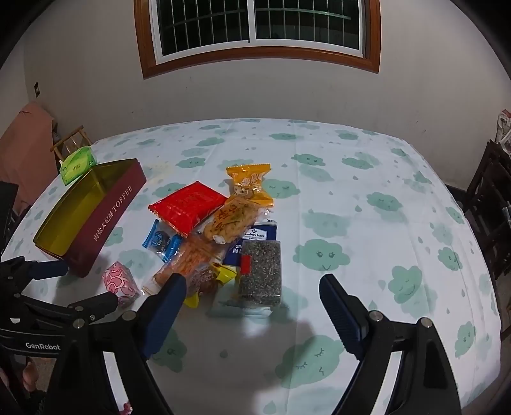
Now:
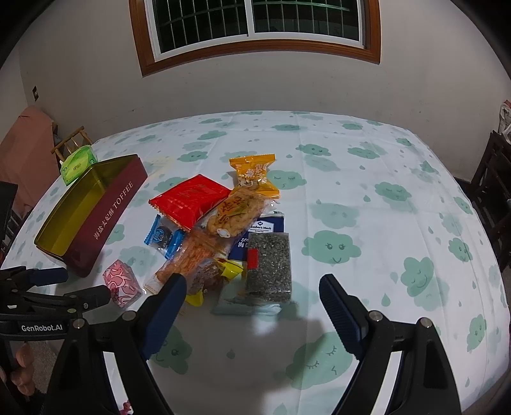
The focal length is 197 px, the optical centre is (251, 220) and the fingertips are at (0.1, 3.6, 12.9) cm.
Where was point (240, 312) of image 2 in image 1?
[234, 314]
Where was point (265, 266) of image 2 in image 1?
[257, 272]
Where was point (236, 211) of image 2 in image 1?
[231, 219]
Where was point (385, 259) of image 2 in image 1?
[373, 267]
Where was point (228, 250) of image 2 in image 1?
[223, 256]
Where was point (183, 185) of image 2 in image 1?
[182, 192]
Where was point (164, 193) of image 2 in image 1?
[164, 199]
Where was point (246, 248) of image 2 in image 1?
[239, 254]
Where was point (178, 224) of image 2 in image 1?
[176, 230]
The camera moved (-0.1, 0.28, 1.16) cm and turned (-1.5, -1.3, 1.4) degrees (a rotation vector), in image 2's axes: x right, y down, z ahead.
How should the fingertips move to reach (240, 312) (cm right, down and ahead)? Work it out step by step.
In image 1: (234, 314)
Lens distortion: small
With the camera's turn undone = (234, 314) rotated by (1.5, 1.3, -1.4) degrees = (241, 308)
Disparity in y = 308 - 312 = -4 px, too small to triangulate
Depth ≈ 16.2 cm
Right of the camera ≈ -1.0 cm
Down from the camera ≈ 8.2 cm
Offset = (right, down, depth) - fingertips = (-1.0, 8.2, 16.2) - (0.1, 3.6, 12.9) = (-1.1, 4.6, 3.3) cm
Between the fingers? no
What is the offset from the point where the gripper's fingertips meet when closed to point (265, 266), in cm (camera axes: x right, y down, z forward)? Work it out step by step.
In image 1: (257, 272)
Lens distortion: small
With the camera's turn undone = (257, 272) rotated by (1.5, 1.3, -1.4) degrees = (263, 266)
Disparity in x = 263 - 265 = -2 px, too small to triangulate
Depth ≈ 15.4 cm
Right of the camera = (x - centre x) × depth / focal length = (265 - 251) × 15.4 / 197 = 1.1 cm
Down from the camera = (y - centre y) × depth / focal length = (266 - 220) × 15.4 / 197 = 3.6 cm
Offset = (right, down, depth) - fingertips = (1.1, 3.6, 15.4) - (0.1, 3.6, 12.9) = (1.0, 0.0, 2.5) cm
Between the fingers? no
